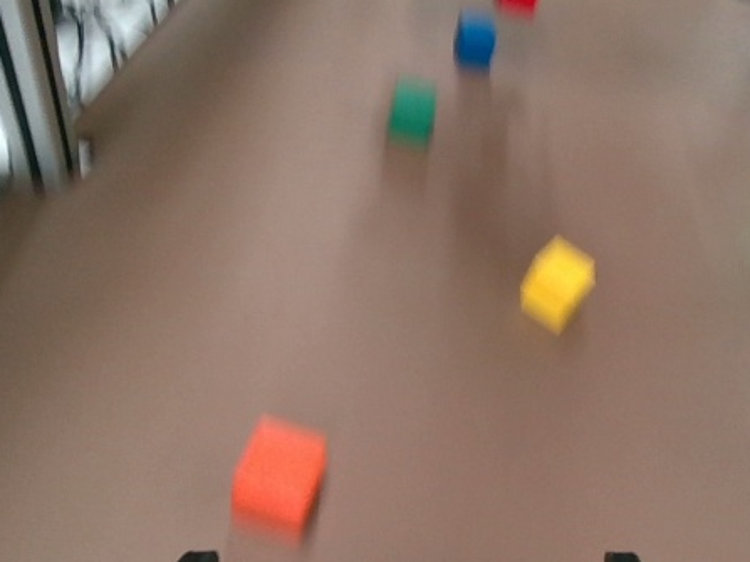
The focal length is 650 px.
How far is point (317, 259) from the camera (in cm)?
63.2
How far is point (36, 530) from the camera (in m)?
0.414
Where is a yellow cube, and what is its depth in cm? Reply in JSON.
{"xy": [559, 279], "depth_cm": 63.8}
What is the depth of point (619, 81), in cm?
107.1
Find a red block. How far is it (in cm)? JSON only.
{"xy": [284, 463], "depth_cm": 43.6}
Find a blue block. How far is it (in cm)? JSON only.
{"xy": [477, 32], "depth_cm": 93.5}
